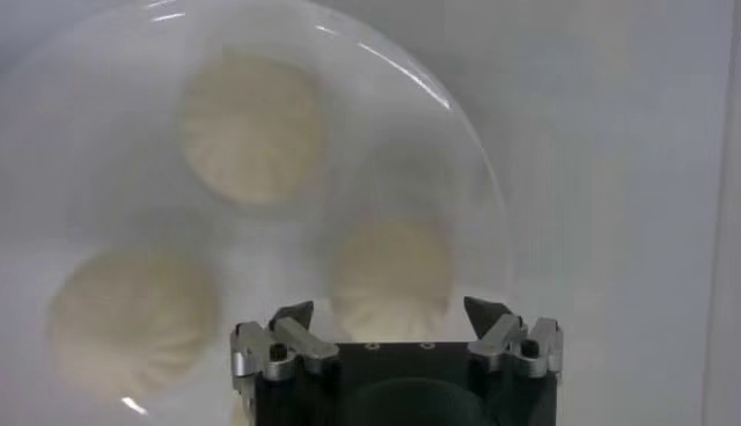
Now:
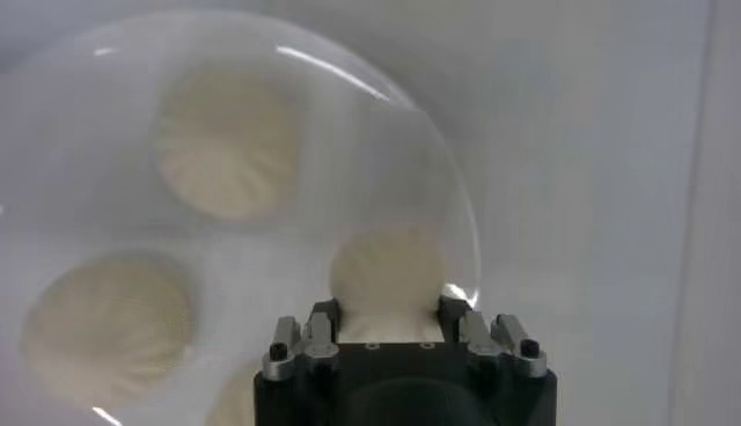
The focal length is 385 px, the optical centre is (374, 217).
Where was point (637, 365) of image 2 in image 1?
[670, 358]
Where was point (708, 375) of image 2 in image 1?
out of view
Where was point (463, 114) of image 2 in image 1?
[486, 96]
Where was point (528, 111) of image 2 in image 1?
[553, 94]
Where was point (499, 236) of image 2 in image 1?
[525, 224]
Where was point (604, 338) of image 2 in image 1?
[636, 330]
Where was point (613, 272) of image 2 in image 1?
[643, 261]
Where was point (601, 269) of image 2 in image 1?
[631, 257]
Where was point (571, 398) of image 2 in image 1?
[602, 394]
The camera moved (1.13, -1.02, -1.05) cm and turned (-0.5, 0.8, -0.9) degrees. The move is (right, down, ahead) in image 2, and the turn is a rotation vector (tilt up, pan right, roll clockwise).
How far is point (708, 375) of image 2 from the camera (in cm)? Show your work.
Same point in image 1: out of view, so can't triangulate
Depth: about 34.8 cm
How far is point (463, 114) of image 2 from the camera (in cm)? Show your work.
Same point in image 1: (486, 96)
Lens distortion: small
Without the rotation = (486, 96) rotated by (0.5, -0.8, 0.9) degrees = (482, 95)
Disparity in x = 482 - 463 = 19 px
Pixels from centre = 482 - 374 = 108 px
Depth = (focal length * move right - pixels from centre * move ahead) / disparity = (385 * 1.13 - 108 * (-1.05)) / 19 = (435.05 - (-113.4)) / 19 = 548.45 / 19 = 28.9 cm
